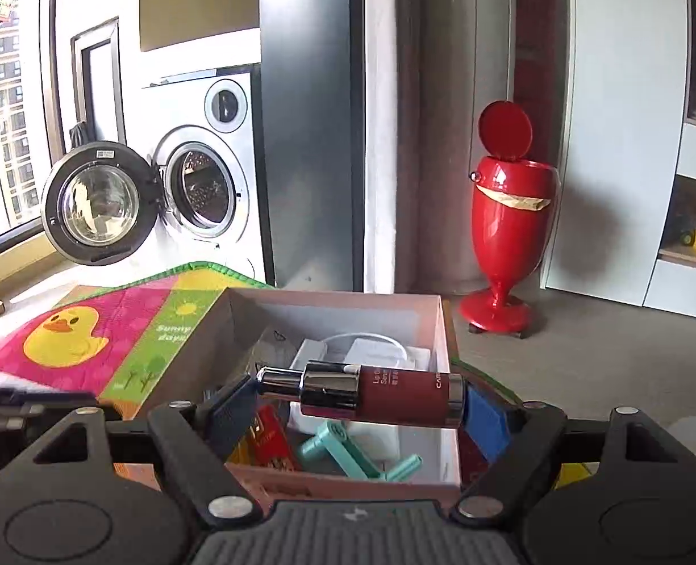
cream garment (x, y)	not visible
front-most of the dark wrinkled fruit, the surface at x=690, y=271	not visible
